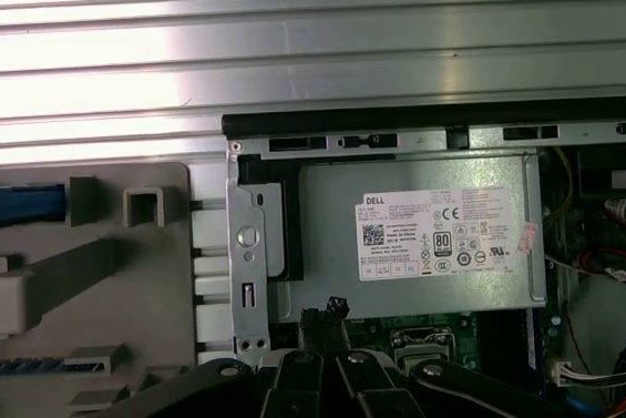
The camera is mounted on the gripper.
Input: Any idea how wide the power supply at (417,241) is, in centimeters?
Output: 7.6cm.
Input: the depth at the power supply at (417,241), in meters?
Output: 0.216m.
